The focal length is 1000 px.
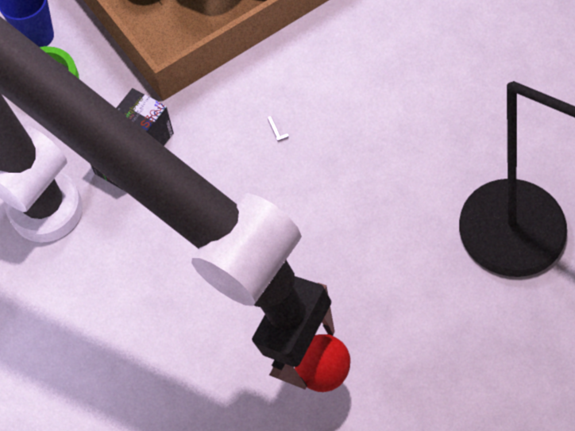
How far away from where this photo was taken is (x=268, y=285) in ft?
3.398

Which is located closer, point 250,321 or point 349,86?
point 250,321

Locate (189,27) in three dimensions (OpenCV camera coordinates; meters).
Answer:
(-0.153, -0.295, 1.571)

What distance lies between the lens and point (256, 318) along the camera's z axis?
4.460ft

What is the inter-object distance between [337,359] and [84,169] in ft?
1.652

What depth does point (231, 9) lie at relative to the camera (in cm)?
158.3

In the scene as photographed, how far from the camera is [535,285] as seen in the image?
4.484 feet

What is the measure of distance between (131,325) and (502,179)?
556 millimetres

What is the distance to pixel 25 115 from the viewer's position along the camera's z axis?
151.4 centimetres

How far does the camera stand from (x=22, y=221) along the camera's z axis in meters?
1.397

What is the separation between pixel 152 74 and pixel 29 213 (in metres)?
0.272

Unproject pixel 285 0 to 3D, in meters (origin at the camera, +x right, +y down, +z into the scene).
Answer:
(-0.003, -0.324, 1.512)

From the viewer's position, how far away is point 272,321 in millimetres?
1122

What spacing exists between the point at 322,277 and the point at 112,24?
1.660 ft

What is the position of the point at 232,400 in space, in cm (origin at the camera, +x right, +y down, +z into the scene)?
(-7.2, 24.2, 131.1)

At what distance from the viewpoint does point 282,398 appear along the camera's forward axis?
1.310 m

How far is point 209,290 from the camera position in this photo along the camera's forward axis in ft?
4.526

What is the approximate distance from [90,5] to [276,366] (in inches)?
28.57

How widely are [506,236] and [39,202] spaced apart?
2.094 feet
